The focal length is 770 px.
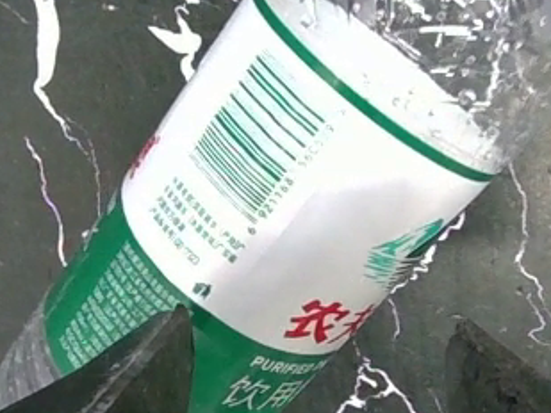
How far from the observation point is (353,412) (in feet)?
0.751

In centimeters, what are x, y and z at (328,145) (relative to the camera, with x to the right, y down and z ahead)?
(1.0, -1.1, 13.9)

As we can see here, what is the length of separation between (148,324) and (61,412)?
1.64 inches

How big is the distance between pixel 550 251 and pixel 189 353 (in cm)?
10.2

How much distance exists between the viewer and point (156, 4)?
0.199 m

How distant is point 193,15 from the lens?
0.651ft

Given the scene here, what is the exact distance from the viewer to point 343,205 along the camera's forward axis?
5.66 inches

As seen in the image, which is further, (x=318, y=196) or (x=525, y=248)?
(x=525, y=248)

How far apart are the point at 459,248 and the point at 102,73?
106 millimetres

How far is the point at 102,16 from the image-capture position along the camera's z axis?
0.204 metres

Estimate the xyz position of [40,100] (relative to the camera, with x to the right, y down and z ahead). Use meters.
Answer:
(-0.064, -0.029, 0.215)

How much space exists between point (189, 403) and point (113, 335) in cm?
2.1

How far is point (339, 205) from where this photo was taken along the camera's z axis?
144mm

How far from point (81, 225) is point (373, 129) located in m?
0.117

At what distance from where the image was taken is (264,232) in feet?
0.479

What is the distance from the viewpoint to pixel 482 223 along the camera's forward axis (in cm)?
20.0

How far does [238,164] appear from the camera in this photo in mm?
145

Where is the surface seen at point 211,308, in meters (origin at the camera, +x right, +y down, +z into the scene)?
(-0.012, 0.020, 0.152)
